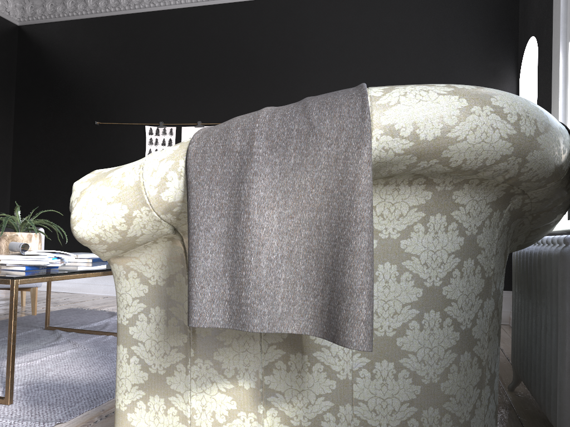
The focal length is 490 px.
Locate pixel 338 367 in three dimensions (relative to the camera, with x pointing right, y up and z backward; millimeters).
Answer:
(129, -352, -1200)

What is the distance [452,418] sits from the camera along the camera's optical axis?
1.23 meters

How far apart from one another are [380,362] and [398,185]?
43 centimetres

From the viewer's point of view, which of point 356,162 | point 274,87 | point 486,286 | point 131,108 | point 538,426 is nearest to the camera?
point 356,162

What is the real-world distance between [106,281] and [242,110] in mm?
2687

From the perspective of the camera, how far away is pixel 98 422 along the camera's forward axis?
2011mm

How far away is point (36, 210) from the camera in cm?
645

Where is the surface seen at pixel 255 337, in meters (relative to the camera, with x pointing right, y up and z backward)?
(-0.07, -0.29, -1.24)

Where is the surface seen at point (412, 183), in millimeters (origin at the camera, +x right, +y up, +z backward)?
(297, 93, -1147)

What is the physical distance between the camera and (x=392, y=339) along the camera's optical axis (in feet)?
3.91

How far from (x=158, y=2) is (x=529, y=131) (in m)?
5.93

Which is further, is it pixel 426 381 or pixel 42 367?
pixel 42 367

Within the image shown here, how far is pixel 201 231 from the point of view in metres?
1.02

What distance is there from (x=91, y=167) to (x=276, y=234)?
5.80 m

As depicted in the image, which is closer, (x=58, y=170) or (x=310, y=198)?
(x=310, y=198)

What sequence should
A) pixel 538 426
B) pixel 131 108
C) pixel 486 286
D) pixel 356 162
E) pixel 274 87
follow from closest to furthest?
pixel 356 162
pixel 486 286
pixel 538 426
pixel 274 87
pixel 131 108

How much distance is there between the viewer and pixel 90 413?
210 cm

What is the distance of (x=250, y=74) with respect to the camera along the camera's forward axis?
5.69 meters

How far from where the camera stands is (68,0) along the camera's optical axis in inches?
250

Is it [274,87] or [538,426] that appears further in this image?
[274,87]

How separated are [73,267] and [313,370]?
2085 mm

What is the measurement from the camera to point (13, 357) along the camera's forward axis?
217cm

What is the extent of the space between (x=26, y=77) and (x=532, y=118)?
7006 millimetres
